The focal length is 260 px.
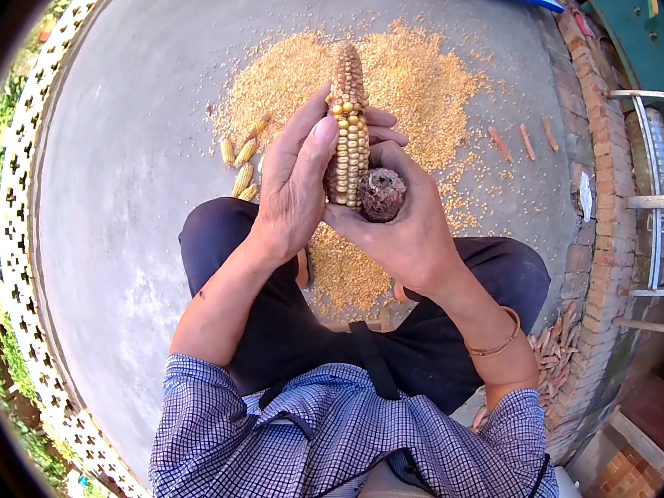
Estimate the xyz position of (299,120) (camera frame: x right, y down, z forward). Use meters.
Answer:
(-0.023, -0.086, 0.157)

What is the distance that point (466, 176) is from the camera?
2.255 feet

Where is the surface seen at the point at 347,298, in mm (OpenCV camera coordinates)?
(48, 151, 778)

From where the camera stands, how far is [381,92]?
63.5 cm

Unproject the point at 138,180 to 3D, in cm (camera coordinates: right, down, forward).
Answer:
(-81.5, -27.6, 80.9)

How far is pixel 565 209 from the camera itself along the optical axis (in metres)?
0.635

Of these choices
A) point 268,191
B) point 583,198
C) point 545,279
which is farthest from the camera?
point 583,198

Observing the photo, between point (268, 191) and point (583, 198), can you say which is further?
point (583, 198)

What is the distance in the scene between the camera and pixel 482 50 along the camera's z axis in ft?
1.959

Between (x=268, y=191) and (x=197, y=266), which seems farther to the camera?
(x=197, y=266)

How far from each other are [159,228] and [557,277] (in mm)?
1509

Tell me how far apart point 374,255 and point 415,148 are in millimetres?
615

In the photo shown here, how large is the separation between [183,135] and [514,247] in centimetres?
104.1

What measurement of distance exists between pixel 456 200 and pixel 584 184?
0.612m

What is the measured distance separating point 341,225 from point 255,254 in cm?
7.1

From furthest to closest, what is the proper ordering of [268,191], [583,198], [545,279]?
1. [583,198]
2. [545,279]
3. [268,191]

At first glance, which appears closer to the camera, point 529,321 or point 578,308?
point 529,321

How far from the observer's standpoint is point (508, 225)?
0.683m

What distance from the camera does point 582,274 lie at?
652 mm

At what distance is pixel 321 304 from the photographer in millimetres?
789

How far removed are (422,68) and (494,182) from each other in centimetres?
43.6

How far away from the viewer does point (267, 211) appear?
0.570ft

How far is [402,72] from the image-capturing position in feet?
2.057
